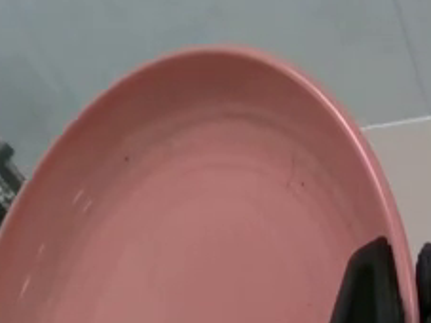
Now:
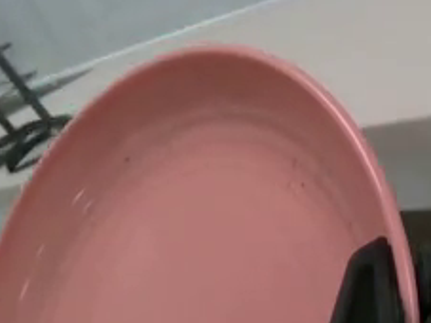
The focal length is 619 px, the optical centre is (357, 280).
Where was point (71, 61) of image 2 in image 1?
hidden
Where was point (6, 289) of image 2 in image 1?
moved
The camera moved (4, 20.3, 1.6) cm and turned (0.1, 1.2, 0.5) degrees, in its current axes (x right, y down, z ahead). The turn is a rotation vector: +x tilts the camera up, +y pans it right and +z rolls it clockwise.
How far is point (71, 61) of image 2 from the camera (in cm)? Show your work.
Same point in image 1: hidden, so can't triangulate
Depth by eye: about 131.0 cm
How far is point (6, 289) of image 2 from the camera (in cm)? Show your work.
Same point in image 1: it moved, so can't triangulate
Depth by eye: about 18.3 cm
